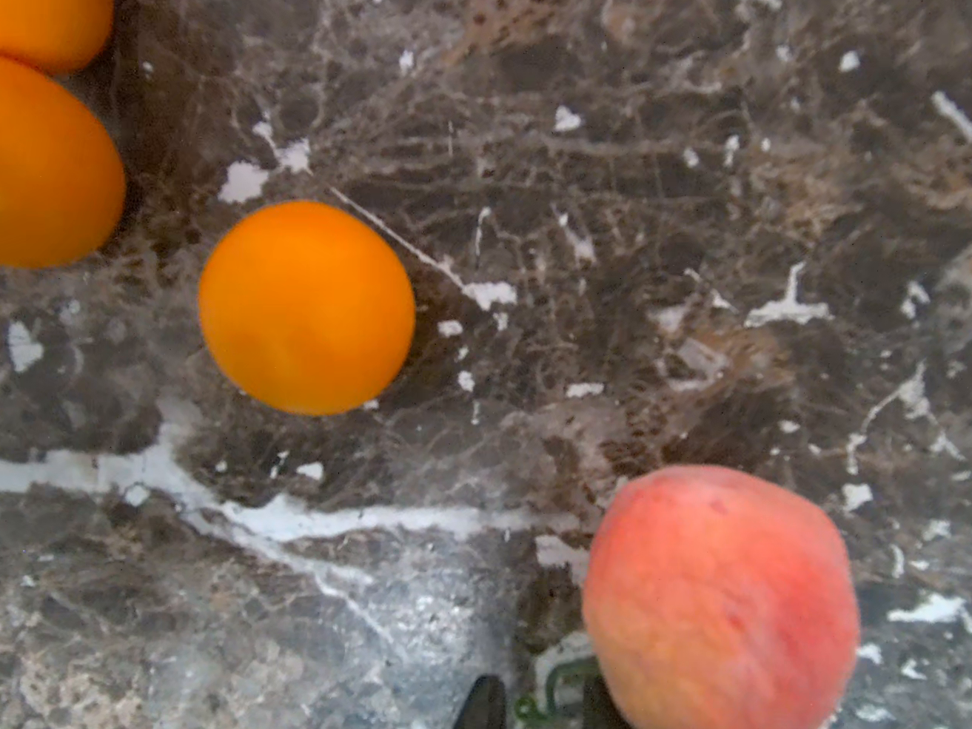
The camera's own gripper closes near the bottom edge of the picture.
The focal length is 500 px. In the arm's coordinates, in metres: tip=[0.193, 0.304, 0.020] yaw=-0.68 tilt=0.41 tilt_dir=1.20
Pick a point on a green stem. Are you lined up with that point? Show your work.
Green stem: at (548, 700)
Spot straight below the gripper: (554, 667)
Error right in the image ≈ -0.002 m
Error up in the image ≈ -0.008 m
Image right, in the arm's axes = (cos(yaw), sin(yaw)) = (cos(-0.68), sin(-0.68)) = (0.778, -0.629)
Image up, in the arm's axes = (-sin(yaw), cos(yaw)) = (0.629, 0.778)
Move = error right · image right + error up · image up = -0.002 · (0.778, -0.629) + (-0.008) · (0.629, 0.778) = (-0.007, -0.005) m
Target = tip + move = (0.193, 0.304) + (-0.007, -0.005) = (0.186, 0.299) m
Length of the move = √((-0.007)² + (-0.005)²) = 0.009 m
Lined up (within 0.02 m)? 0.009 < 0.02, so yes
